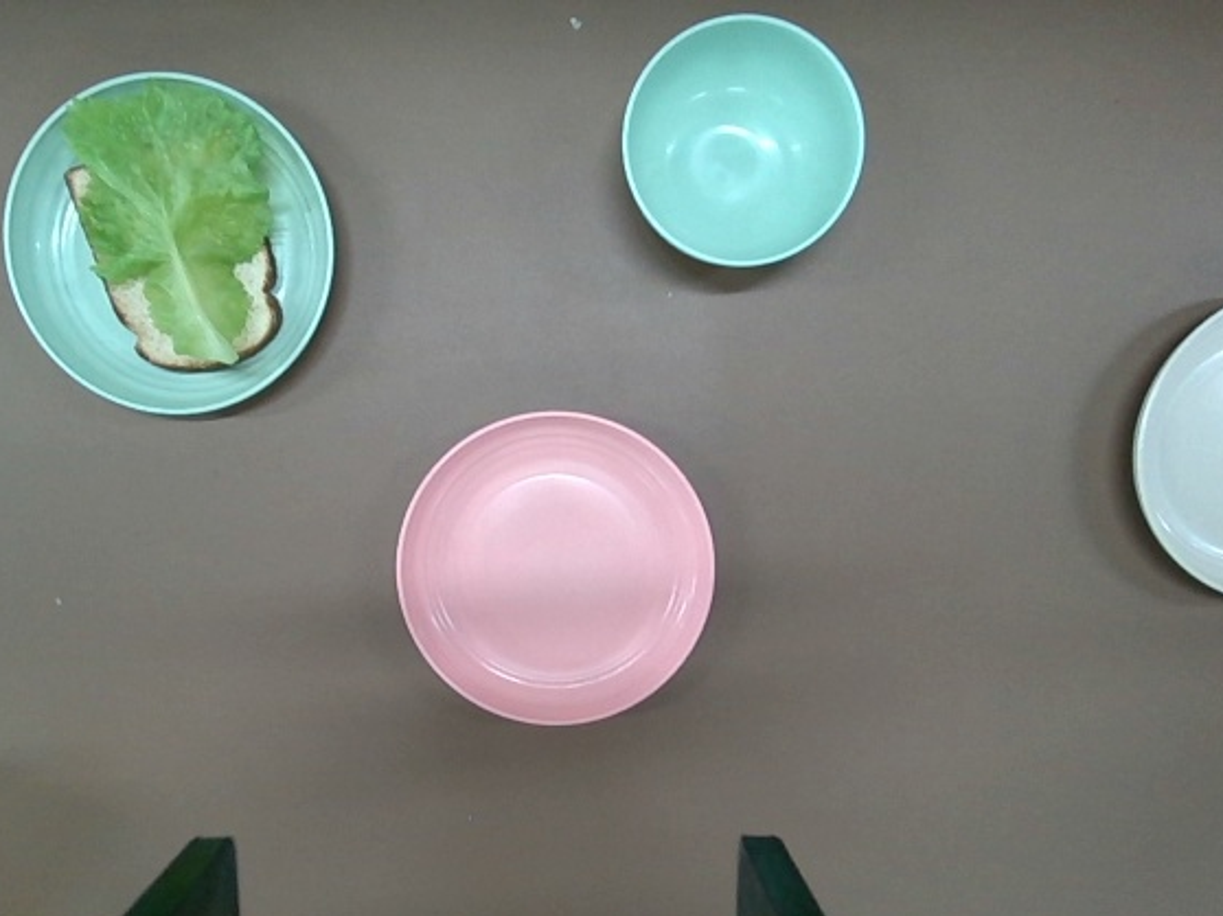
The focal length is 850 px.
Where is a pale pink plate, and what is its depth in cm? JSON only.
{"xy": [555, 568], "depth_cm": 55.2}
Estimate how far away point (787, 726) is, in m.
0.566
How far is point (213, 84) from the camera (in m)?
0.500
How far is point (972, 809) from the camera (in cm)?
57.1
